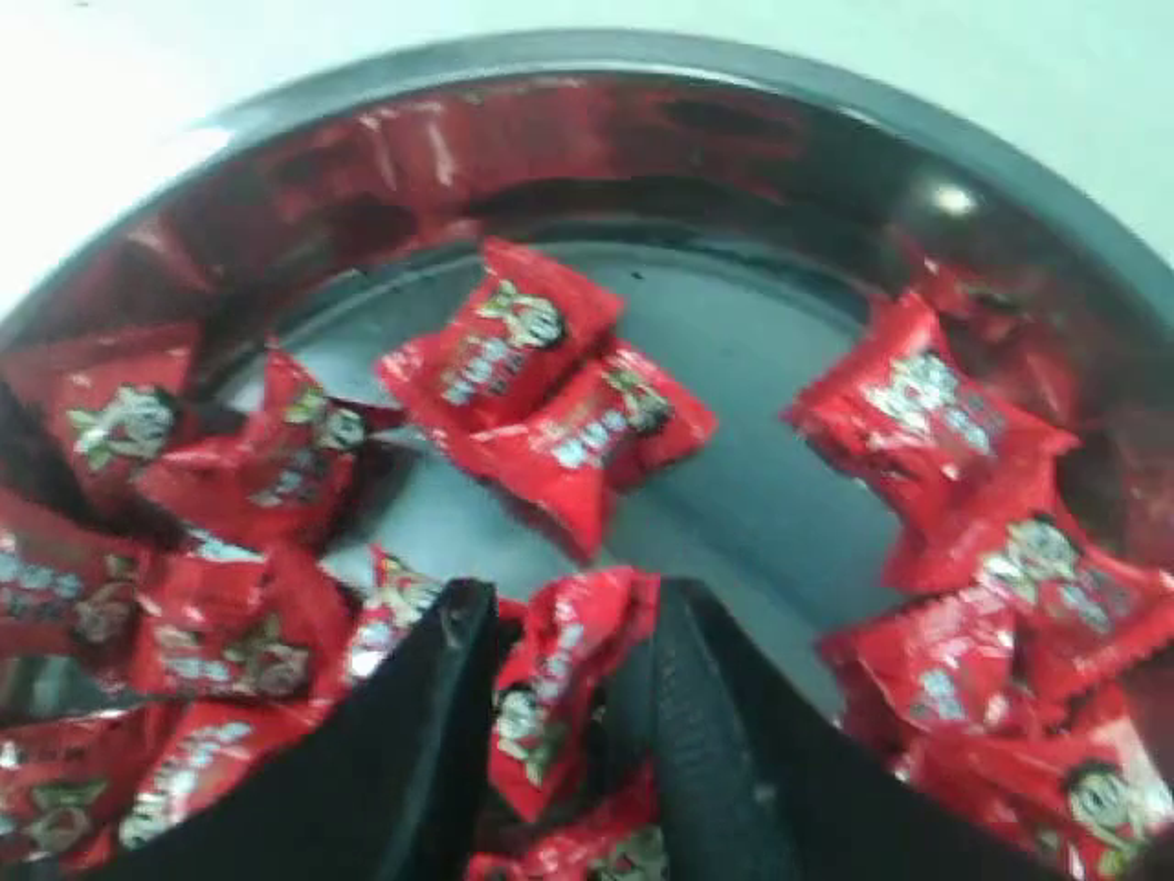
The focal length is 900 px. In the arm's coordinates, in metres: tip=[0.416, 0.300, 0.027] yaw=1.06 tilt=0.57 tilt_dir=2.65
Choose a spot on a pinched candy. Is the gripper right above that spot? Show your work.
Pinched candy: pixel (894, 413)
Going straight down, the gripper lands at: (580, 636)
Error right in the image ≈ 0.056 m
Error up in the image ≈ 0.039 m
Image right, in the arm's axes = (cos(yaw), sin(yaw)) = (cos(1.06), sin(1.06)) = (0.489, 0.872)
Image up, in the arm's axes = (-sin(yaw), cos(yaw)) = (-0.872, 0.489)
Move = error right · image right + error up · image up = 0.056 · (0.489, 0.872) + 0.039 · (-0.872, 0.489) = (-0.007, 0.068) m
Goal = tip + move = (0.416, 0.300) + (-0.007, 0.068) = (0.409, 0.368) m
Length of the move = √((-0.007)² + 0.068²) = 0.068 m
Lined up (within 0.02 m)? 0.068 ≥ 0.02, so no
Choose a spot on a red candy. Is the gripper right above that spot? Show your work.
Red candy: pixel (620, 421)
Going straight down, the gripper lands at: (580, 636)
Error right in the image ≈ 0.007 m
Error up in the image ≈ 0.036 m
Image right, in the arm's axes = (cos(yaw), sin(yaw)) = (cos(1.06), sin(1.06)) = (0.489, 0.872)
Image up, in the arm's axes = (-sin(yaw), cos(yaw)) = (-0.872, 0.489)
Move = error right · image right + error up · image up = 0.007 · (0.489, 0.872) + 0.036 · (-0.872, 0.489) = (-0.028, 0.024) m
Goal = tip + move = (0.416, 0.300) + (-0.028, 0.024) = (0.388, 0.324) m
Length of the move = √((-0.028)² + 0.024²) = 0.037 m
Lined up (within 0.02 m)? 0.037 ≥ 0.02, so no
